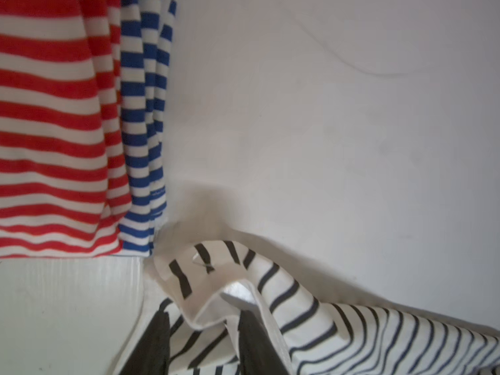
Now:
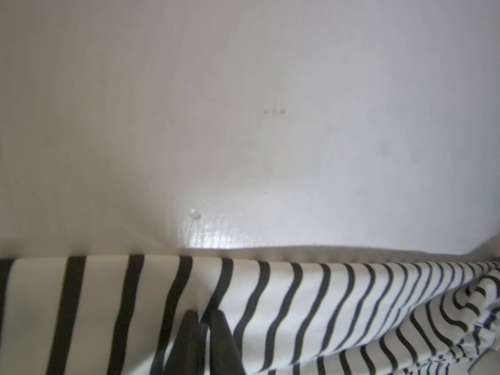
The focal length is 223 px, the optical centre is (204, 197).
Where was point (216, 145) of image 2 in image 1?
[371, 245]
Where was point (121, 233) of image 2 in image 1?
[319, 276]
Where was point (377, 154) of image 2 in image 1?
[457, 256]
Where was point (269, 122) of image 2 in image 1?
[398, 237]
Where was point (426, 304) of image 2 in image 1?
[488, 365]
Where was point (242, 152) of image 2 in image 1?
[381, 248]
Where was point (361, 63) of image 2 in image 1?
[454, 214]
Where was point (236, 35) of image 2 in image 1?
[393, 205]
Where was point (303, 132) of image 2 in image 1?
[414, 242]
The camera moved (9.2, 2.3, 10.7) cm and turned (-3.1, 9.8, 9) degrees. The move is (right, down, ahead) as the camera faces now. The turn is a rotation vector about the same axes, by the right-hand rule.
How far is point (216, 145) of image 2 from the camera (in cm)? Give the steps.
Same point in image 1: (371, 245)
Lens distortion: small
Without the rotation = (371, 245) rotated by (3.1, -9.8, -9) degrees = (321, 207)
Parallax in x = 321 - 216 = 105 px
Pixels from centre = 321 - 204 = 117 px
Depth = (focal length * move right - pixels from centre * move ahead) / parallax = (223 * 9.2 - 117 * 10.7) / 105 = (2051.6 - 1251.9) / 105 = 799.7 / 105 = 7.6 cm
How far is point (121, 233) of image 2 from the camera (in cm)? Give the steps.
Same point in image 1: (319, 276)
Lens distortion: small
Without the rotation = (319, 276) rotated by (3.1, -9.8, -9) degrees = (282, 243)
Parallax in x = 282 - 121 = 161 px
Pixels from centre = 282 - 204 = 78 px
Depth = (focal length * move right - pixels from centre * move ahead) / parallax = (223 * 9.2 - 78 * 10.7) / 161 = (2051.6 - 834.6) / 161 = 1217 / 161 = 7.6 cm
